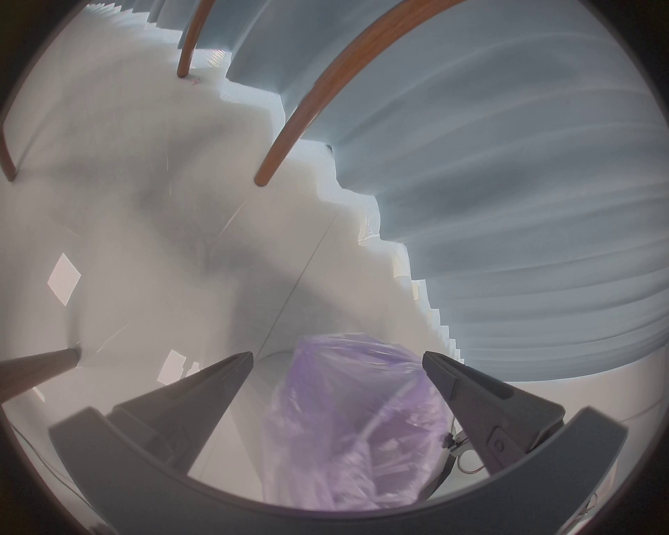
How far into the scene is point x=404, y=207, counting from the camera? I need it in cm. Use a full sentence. The distance from the camera to point x=404, y=207 is 43.9 cm.
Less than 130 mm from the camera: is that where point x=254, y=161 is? no
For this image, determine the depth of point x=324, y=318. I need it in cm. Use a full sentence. Looking through the camera, point x=324, y=318 is about 37.1 cm away.
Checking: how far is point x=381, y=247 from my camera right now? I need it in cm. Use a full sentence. Measured from the camera, point x=381, y=247 is 55.0 cm away.
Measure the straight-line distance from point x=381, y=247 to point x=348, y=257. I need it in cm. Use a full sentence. A straight line from point x=381, y=247 to point x=348, y=257 would be 15.8 cm long.
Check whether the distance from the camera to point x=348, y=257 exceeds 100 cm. no
